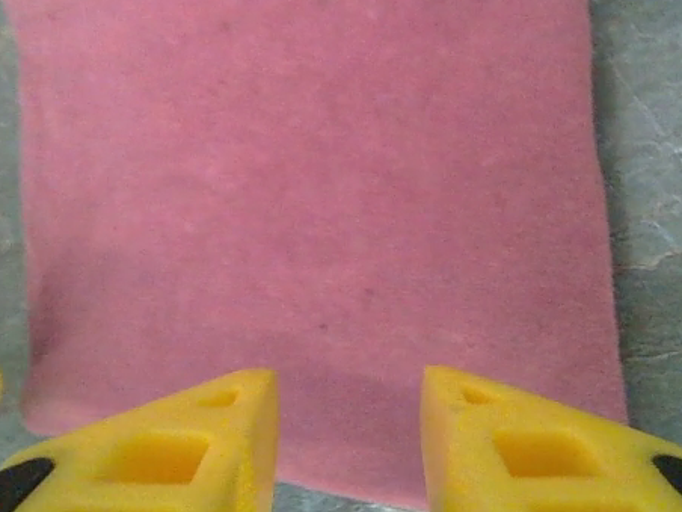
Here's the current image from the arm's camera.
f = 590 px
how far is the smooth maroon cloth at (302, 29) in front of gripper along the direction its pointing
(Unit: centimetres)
approx. 11.8 cm
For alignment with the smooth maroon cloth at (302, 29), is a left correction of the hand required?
yes
